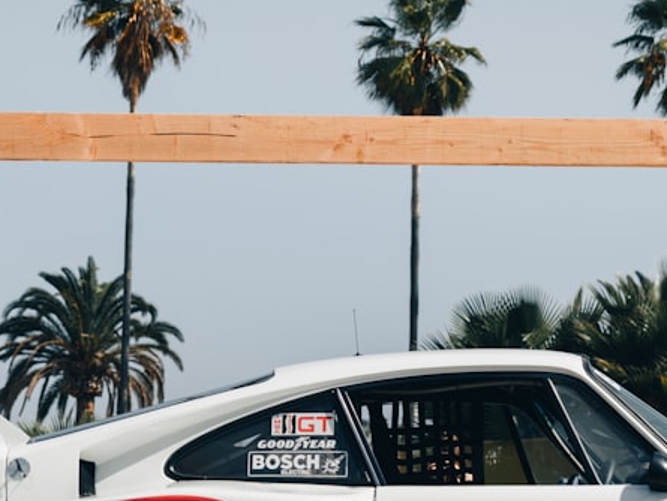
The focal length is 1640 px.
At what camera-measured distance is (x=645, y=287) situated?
21.9 metres

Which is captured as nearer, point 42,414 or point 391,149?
point 391,149

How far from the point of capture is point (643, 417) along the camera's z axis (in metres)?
5.47

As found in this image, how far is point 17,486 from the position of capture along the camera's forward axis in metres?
5.09

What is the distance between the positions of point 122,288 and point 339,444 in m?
35.7

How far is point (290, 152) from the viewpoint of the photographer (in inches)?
290

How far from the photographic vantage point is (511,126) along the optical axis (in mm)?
7452

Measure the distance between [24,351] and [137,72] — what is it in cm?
857

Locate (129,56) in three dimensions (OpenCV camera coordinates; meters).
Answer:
(-5.43, -5.17, 43.87)

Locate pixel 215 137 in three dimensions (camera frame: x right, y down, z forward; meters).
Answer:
(-0.53, -0.51, 7.43)

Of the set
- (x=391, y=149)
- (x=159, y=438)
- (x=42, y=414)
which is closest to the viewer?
(x=159, y=438)

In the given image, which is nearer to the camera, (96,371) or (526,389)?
(526,389)

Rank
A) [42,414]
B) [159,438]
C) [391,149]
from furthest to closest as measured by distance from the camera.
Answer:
[42,414]
[391,149]
[159,438]

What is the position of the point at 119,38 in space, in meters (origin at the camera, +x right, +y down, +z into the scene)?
(-5.71, -5.65, 43.90)

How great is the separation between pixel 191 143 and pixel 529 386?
246 centimetres

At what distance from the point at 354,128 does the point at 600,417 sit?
2.34 m

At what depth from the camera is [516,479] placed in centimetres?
542

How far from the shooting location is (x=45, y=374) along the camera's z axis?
39.9 meters

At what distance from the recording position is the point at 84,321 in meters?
40.1

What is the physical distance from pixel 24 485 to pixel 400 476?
120cm

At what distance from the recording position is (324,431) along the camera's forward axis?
5.31 m

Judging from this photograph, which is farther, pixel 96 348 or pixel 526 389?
pixel 96 348

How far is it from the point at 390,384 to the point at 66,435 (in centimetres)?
108
